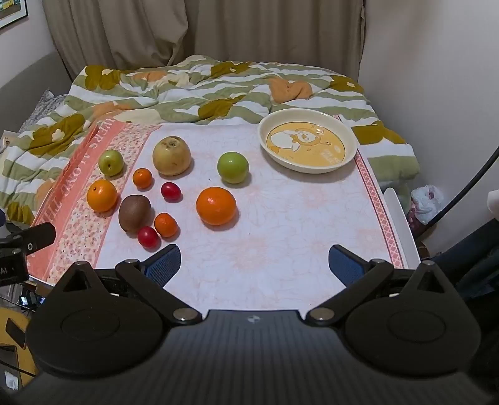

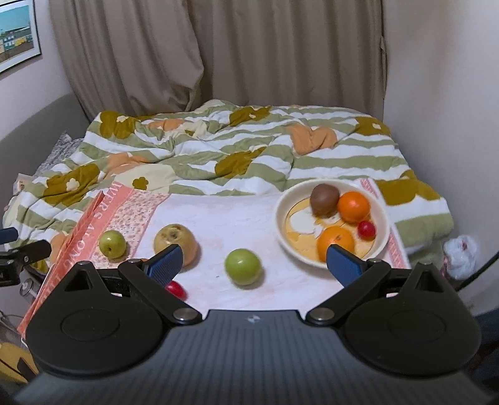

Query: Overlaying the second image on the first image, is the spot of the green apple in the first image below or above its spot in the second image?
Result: above
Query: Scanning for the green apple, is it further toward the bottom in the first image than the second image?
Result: no
